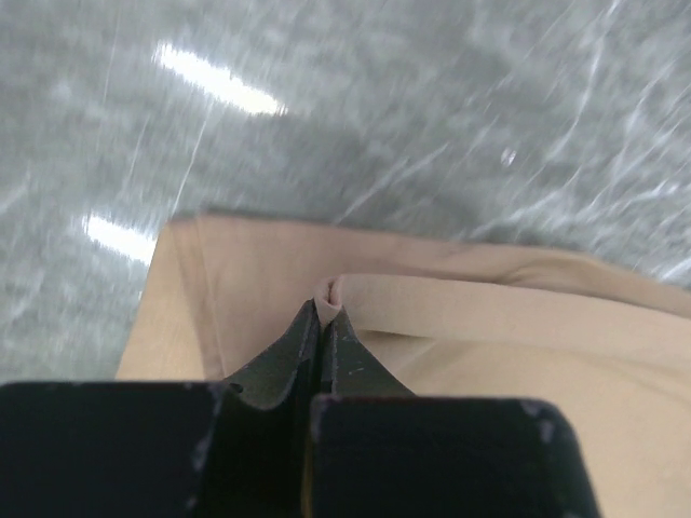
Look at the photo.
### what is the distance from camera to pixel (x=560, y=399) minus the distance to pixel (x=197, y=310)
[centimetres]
Roughly 5.7 cm farther from the camera.

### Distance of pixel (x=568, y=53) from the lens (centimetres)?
Maybe 20.6 cm.

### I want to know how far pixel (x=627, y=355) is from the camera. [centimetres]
It's roughly 25.7 cm from the lens.

